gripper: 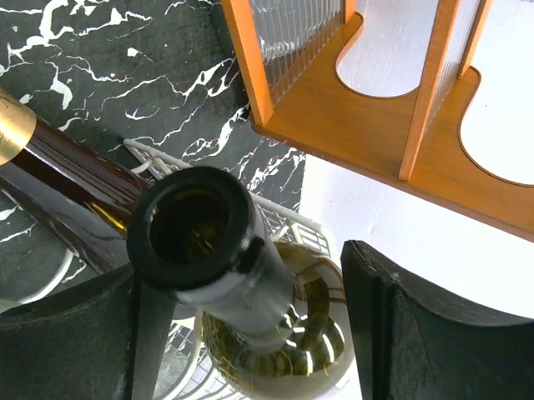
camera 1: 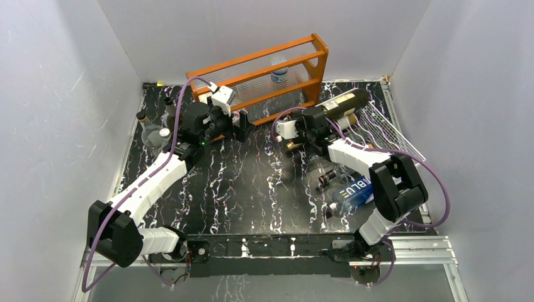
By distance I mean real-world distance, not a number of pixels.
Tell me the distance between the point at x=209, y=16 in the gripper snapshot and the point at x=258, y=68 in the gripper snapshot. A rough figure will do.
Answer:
The Euclidean distance from the point at x=209, y=16 in the gripper snapshot to the point at x=258, y=68 in the gripper snapshot measures 52 mm.
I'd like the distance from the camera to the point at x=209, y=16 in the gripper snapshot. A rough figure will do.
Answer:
The estimated depth of the point at x=209, y=16 in the gripper snapshot from the camera is 255 mm.
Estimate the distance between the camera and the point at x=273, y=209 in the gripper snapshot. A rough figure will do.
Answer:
The point at x=273, y=209 in the gripper snapshot sits 184 mm from the camera.
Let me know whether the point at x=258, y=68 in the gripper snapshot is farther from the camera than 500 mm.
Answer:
no
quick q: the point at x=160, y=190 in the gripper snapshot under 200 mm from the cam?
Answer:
yes
